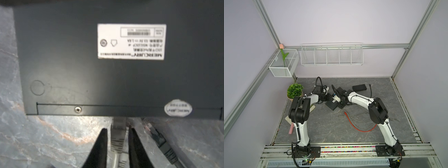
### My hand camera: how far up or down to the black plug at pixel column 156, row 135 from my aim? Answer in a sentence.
In end-effector coordinates, the vertical delta from the gripper's pointing axis to the black plug at pixel column 156, row 135 is 0.018 m down.

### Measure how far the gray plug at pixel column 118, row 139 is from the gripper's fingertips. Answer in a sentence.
Measured at the fingertips, my distance to the gray plug at pixel column 118, row 139 is 0.005 m.

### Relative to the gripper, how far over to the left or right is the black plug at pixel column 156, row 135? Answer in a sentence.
Measured left/right from the fingertips, the black plug at pixel column 156, row 135 sits 0.039 m to the right.

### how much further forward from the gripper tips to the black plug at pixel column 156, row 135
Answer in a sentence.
In the pointing direction, the distance still to close between the jaws and the black plug at pixel column 156, row 135 is 0.012 m.

